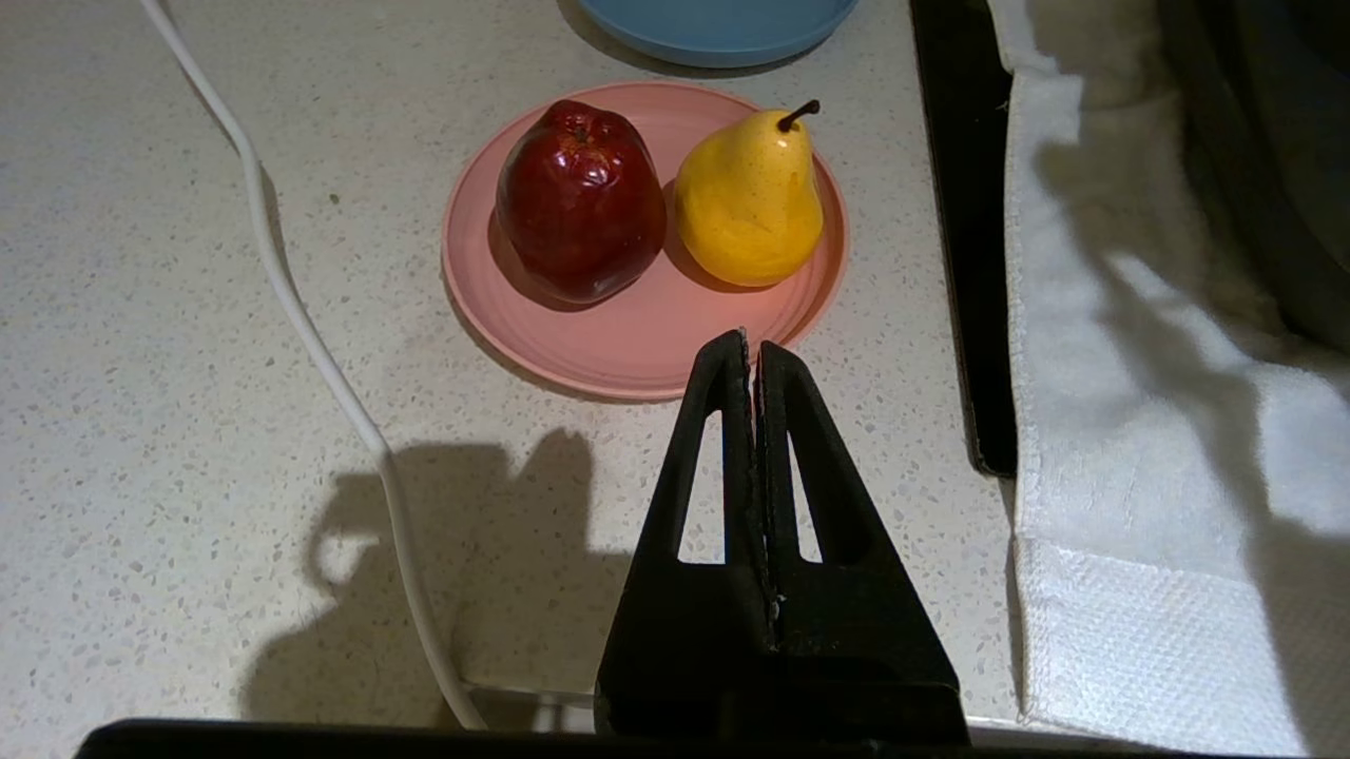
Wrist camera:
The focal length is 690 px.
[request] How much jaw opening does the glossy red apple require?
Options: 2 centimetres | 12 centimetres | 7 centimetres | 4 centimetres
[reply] 7 centimetres
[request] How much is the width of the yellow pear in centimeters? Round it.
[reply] 6 centimetres
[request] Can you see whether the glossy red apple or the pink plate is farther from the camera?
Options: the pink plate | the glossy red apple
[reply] the pink plate
